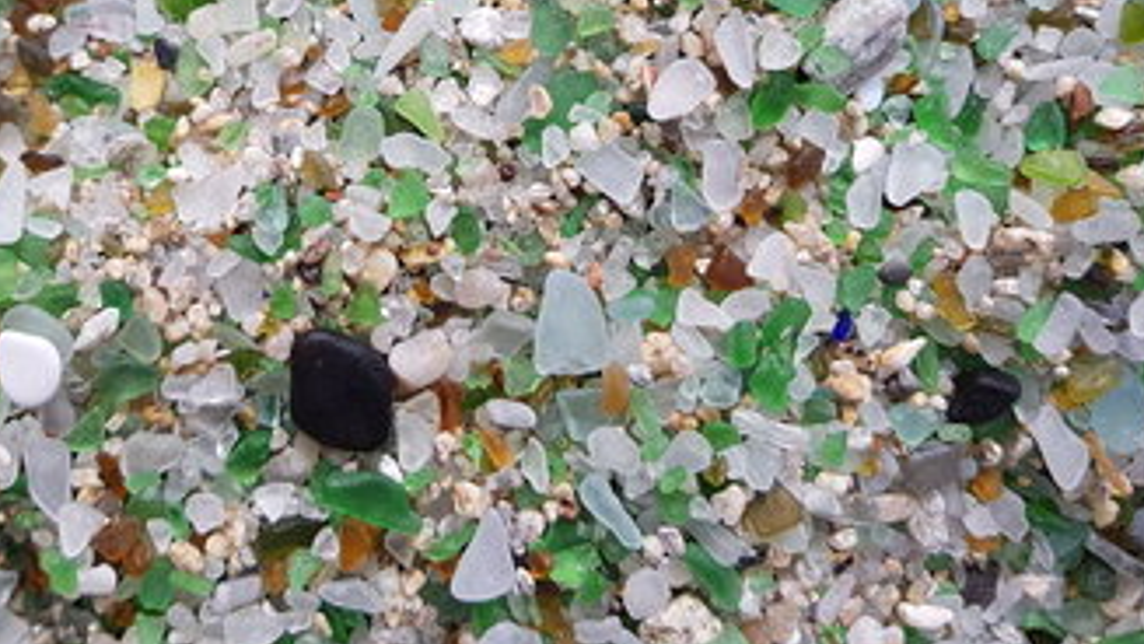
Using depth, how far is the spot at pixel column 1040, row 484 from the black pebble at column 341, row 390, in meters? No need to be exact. Around 0.12 m
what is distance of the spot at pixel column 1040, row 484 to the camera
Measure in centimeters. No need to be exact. Around 43 cm
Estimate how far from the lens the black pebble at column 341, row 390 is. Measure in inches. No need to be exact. Around 16 in
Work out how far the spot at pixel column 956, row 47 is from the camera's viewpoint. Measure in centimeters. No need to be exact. Around 43 cm
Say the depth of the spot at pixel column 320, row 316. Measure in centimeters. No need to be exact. Around 42 cm
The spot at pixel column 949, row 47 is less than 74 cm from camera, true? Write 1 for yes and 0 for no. 1
